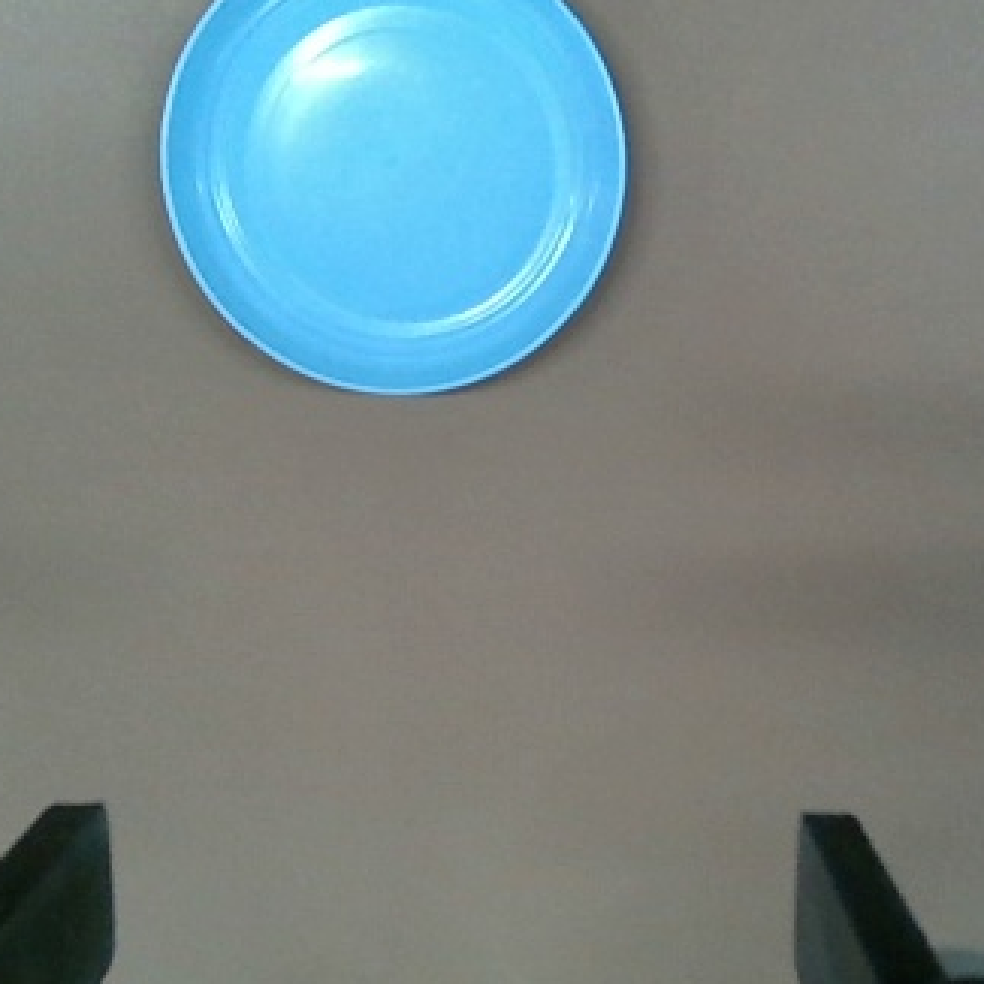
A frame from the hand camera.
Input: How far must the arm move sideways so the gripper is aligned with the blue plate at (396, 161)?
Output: Something like 5.0 centimetres to the left.
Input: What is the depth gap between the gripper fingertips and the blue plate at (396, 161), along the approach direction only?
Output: About 37.2 centimetres.
